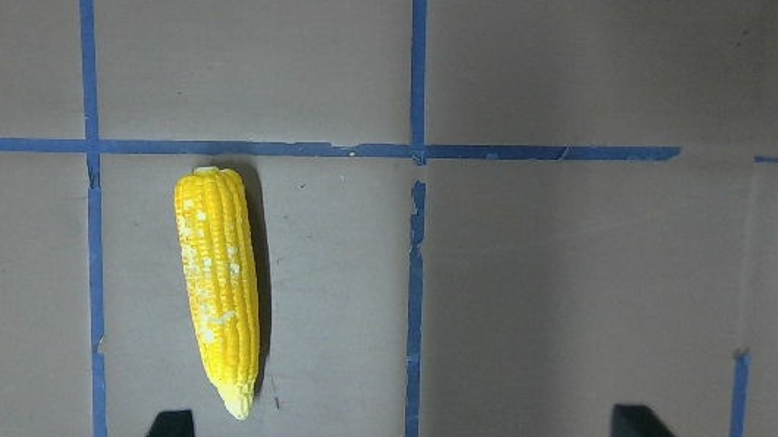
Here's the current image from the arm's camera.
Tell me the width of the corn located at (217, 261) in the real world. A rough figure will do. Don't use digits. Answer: Two inches.
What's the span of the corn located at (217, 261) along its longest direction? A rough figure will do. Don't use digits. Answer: Seven inches.
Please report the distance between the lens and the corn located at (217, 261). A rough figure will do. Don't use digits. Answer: Eighteen inches.
